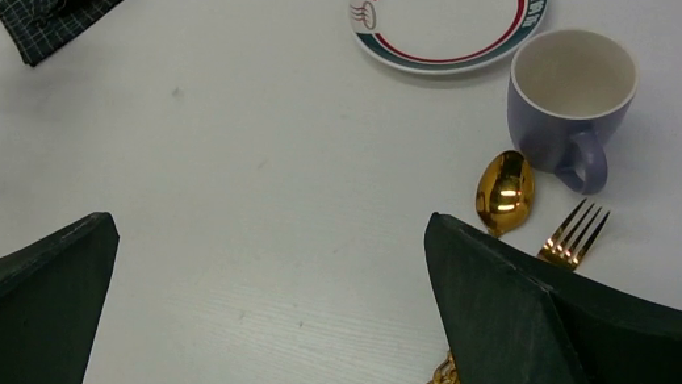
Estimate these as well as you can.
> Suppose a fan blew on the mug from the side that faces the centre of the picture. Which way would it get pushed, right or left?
right
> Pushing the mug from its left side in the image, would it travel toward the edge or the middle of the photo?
the edge
